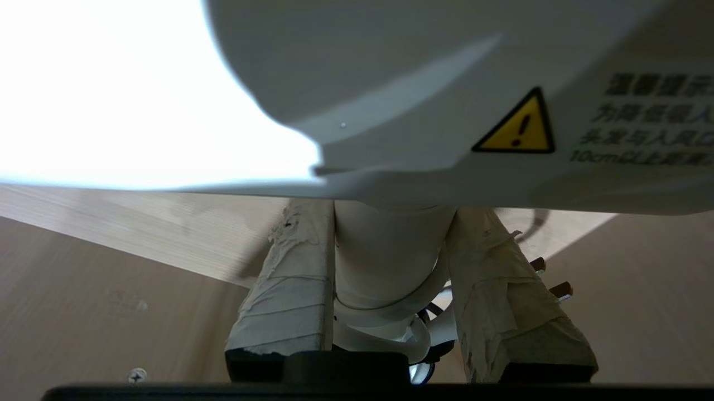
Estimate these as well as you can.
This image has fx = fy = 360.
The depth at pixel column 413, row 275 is 12.2 centimetres.
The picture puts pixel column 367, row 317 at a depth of 13.6 centimetres.
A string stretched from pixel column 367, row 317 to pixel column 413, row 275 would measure 2.7 centimetres.
